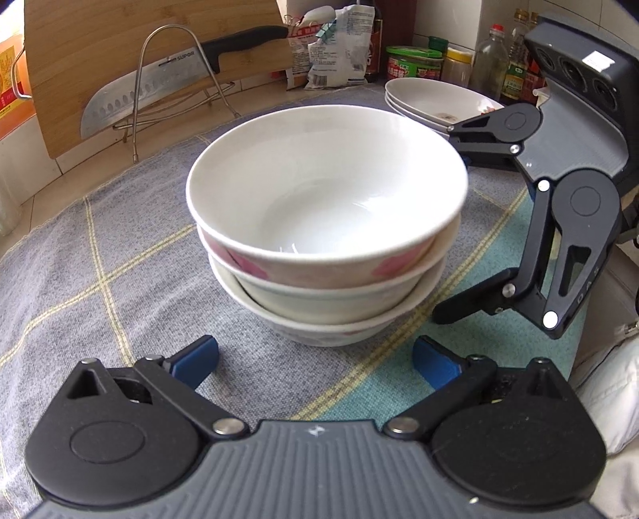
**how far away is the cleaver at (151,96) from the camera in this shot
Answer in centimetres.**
26.1

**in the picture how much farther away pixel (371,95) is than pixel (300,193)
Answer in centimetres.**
25.1

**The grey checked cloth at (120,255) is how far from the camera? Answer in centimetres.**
19.0

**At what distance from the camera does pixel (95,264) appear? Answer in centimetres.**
18.5

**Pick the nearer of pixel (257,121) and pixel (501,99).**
pixel (257,121)

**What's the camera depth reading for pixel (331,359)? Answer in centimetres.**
14.5

